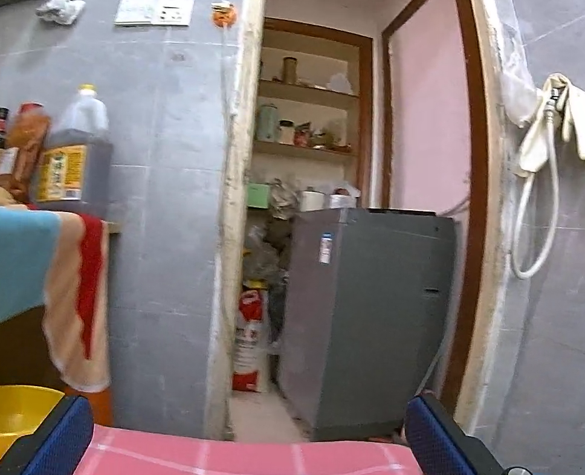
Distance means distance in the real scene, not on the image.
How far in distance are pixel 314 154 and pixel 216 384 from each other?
1.66 m

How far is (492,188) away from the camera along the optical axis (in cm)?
92.3

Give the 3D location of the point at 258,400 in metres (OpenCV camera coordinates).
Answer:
(-0.142, 0.721, 1.531)

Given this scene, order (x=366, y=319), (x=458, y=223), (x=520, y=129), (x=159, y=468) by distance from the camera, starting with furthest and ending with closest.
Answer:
(x=458, y=223) > (x=366, y=319) > (x=520, y=129) > (x=159, y=468)

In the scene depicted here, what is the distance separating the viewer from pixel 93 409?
48.1 cm

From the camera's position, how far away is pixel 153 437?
0.35 m

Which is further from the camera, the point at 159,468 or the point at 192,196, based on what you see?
the point at 192,196

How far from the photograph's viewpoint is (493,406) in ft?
2.92

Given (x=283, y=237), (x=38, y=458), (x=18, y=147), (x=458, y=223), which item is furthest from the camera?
(x=283, y=237)

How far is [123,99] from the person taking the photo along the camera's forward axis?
2.248ft

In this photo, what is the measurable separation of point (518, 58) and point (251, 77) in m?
0.81

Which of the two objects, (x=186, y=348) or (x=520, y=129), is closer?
(x=186, y=348)

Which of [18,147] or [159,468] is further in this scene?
[18,147]

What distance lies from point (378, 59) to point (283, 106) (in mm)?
670

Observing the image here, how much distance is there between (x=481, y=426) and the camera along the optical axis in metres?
0.89

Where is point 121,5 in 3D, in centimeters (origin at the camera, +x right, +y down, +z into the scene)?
(-36.6, -55.9, 67.1)

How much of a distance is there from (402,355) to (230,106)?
1001 millimetres

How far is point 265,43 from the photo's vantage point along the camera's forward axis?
6.877 ft

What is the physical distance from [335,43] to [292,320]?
5.554ft

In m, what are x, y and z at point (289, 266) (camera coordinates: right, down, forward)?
(-0.012, 0.124, 1.611)

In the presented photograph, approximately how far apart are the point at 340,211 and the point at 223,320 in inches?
22.79

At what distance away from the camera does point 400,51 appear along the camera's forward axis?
183.4 cm

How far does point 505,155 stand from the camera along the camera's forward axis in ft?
2.93
